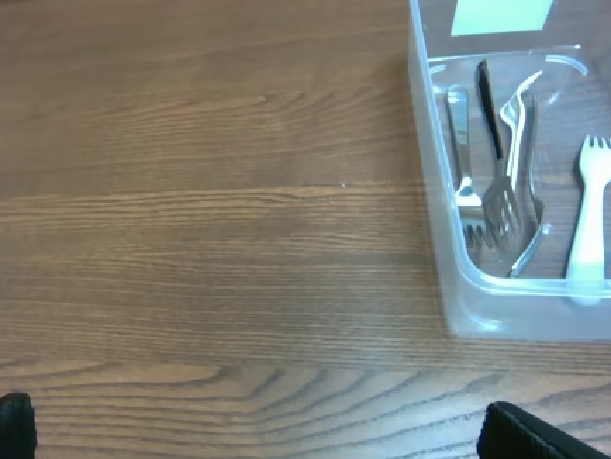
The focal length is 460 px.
Figure out the distance from the fingertips to the white plastic fork seen at (599, 164). 381 mm
Lateral offset, tool tip to the metal fork seen at (470, 206)? right by 164 mm
how far till the fingertips are even with the metal fork seen at (470, 206) 266 mm
